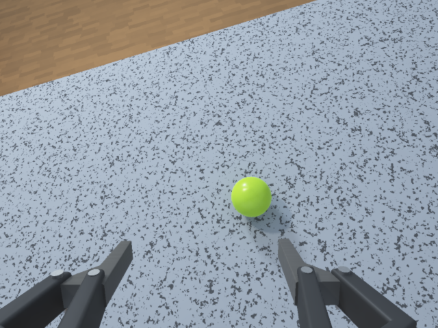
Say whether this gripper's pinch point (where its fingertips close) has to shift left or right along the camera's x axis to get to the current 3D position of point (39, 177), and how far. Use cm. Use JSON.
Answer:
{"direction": "left", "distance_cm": 23.9}

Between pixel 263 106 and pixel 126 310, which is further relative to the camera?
pixel 263 106

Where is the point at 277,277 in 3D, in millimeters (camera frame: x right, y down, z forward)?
(58, 113, 291)

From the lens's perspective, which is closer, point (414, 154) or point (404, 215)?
point (404, 215)

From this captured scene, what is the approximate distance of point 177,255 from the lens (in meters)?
0.32

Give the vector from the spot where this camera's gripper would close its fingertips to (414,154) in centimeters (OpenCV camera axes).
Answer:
(22.6, -5.6, 17.6)

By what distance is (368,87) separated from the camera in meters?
0.38

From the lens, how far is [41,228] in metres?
0.36

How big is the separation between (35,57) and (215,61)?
6.787 feet

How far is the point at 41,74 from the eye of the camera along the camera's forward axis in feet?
6.25

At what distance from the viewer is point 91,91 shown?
1.544ft

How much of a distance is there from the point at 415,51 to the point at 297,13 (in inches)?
7.32

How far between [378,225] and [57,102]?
0.48m

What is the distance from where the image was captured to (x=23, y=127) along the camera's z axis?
457 millimetres

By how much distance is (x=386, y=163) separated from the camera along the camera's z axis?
0.33 metres

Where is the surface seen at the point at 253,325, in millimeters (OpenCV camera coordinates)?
(32, 151, 274)

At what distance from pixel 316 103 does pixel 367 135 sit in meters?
0.08

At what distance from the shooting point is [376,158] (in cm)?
33.5

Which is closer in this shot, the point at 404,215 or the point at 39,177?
the point at 404,215

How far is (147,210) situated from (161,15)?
1.98 meters

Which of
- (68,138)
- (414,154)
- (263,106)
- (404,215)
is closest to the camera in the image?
(404,215)

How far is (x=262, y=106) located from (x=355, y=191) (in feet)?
0.53

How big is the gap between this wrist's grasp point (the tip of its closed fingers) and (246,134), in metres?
0.24

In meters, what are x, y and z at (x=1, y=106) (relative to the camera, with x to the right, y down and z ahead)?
(-0.363, -0.096, 0.491)

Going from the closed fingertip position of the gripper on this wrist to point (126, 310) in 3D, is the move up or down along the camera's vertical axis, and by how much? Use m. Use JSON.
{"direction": "down", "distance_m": 0.105}

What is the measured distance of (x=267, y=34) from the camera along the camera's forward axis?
468 millimetres

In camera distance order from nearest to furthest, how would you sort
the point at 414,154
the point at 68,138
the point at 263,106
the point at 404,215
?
the point at 404,215 < the point at 414,154 < the point at 263,106 < the point at 68,138
